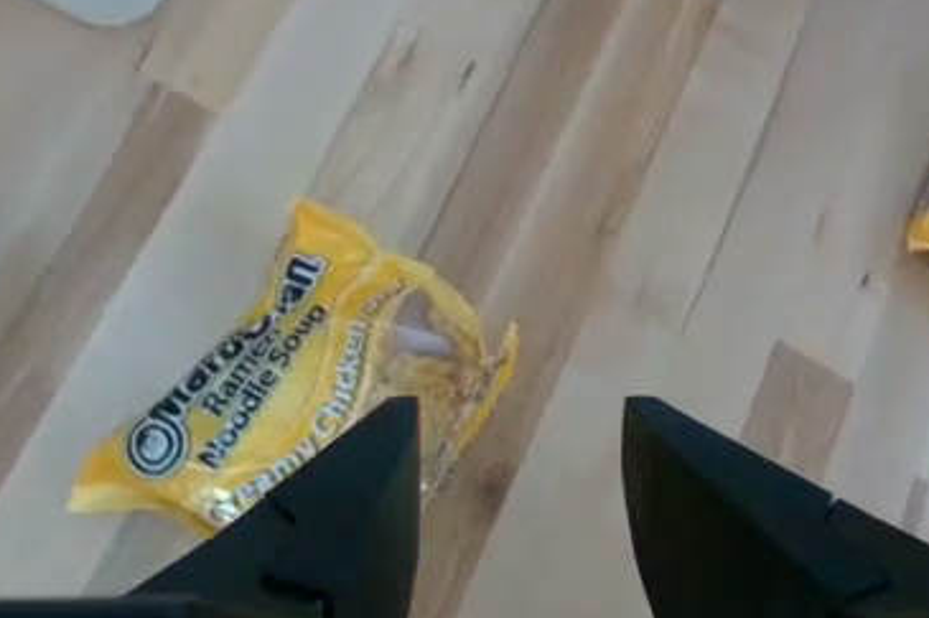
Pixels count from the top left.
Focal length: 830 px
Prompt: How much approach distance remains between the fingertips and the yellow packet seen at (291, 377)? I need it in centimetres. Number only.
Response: 17.2

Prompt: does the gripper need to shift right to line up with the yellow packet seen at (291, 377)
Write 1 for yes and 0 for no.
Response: 0

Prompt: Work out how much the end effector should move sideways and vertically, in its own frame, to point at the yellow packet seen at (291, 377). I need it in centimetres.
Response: 6.6 left, then 7.4 down

